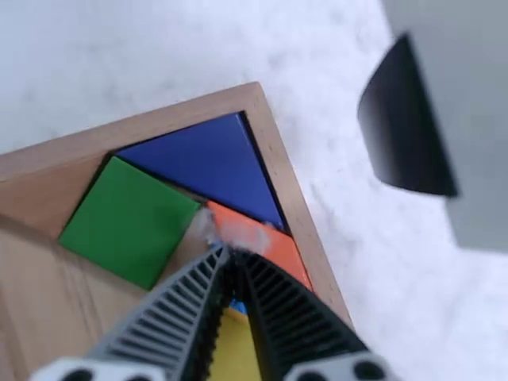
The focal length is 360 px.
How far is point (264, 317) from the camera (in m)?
0.090
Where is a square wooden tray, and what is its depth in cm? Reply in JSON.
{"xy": [277, 158], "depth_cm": 12.6}
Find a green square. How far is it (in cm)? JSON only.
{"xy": [126, 218], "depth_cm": 11.6}
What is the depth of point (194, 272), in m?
0.104
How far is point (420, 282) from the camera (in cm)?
13.5
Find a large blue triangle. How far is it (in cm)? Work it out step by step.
Position in the image: (206, 158)
Opposite edges: (200, 195), (235, 113)
Size in the image = √((235 − 200)² + (195 − 113)²) = 89 px
Actual size ≈ 3.1 cm
Depth = focal length × actual size ÷ size in the image = 360 × 3.1 ÷ 89 = 12.5 cm
